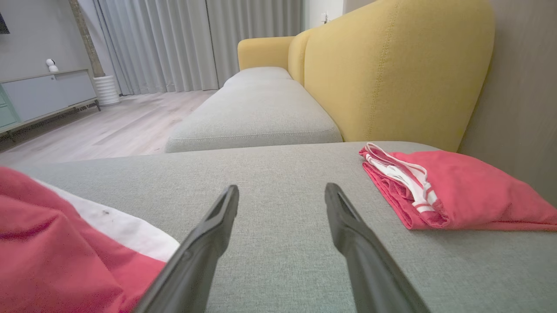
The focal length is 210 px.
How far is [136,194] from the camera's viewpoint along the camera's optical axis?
296 mm

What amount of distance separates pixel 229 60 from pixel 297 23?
1.186 meters

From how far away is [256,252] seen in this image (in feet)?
0.687

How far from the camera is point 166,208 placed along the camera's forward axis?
0.266 m

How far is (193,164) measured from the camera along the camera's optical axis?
37.4cm

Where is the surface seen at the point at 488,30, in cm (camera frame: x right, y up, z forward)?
(48.6, 33.3, 46.6)

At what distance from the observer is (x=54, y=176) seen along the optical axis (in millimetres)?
368

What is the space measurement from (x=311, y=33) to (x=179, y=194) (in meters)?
1.489

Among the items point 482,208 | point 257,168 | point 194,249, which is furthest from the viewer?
point 257,168

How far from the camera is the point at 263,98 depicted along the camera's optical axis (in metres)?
0.907

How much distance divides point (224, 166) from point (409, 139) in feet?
1.668

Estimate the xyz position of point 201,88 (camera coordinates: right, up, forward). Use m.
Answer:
(-1.294, 1.437, 3.563)

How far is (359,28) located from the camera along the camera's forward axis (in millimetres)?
590

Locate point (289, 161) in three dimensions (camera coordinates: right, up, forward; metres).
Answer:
(0.018, 0.022, 0.370)

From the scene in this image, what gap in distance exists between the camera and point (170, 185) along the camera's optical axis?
1.022ft

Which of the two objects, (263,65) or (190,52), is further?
(190,52)

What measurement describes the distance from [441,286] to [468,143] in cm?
60.9

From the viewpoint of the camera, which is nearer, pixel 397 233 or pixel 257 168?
pixel 397 233

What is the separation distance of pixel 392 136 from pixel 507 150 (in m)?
0.263

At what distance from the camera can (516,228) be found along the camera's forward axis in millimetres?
224

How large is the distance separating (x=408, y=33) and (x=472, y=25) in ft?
0.489

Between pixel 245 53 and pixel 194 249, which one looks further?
pixel 245 53

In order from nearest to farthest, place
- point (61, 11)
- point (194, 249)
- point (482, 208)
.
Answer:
point (194, 249) < point (482, 208) < point (61, 11)
